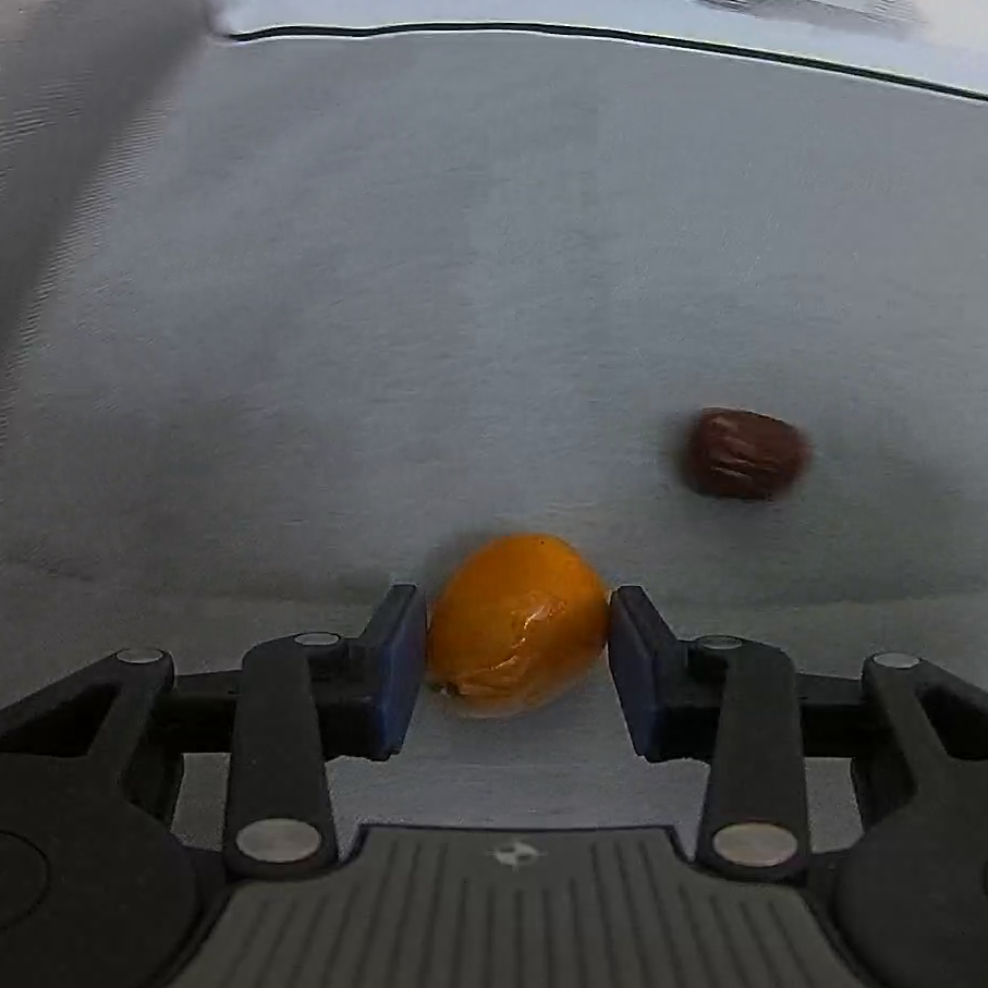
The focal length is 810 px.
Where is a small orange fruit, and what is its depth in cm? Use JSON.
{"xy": [519, 626], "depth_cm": 14.4}
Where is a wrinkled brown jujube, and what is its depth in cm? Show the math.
Position in the image: (744, 454)
Endpoints: (679, 448), (809, 464)
Size in the image = sqrt((809 - 679)^2 + (464 - 448)^2) = 131 px
Physical size: about 3.4 cm
Depth = focal length * physical size / size in the image = 810 * 3.4 / 131 = 21.0 cm
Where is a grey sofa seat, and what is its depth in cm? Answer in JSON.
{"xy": [351, 337], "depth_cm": 22.1}
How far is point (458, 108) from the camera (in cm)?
26.2
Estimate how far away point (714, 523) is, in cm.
20.7
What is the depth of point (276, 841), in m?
0.060
